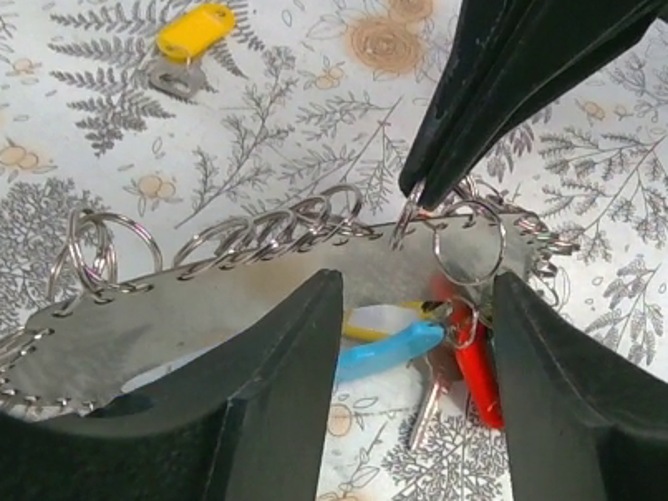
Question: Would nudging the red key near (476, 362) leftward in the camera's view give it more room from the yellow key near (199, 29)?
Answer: no

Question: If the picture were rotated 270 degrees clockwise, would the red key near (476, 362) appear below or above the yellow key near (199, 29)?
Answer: above

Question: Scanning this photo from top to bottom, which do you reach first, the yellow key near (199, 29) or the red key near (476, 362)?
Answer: the yellow key

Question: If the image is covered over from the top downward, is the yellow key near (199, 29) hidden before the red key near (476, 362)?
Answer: yes

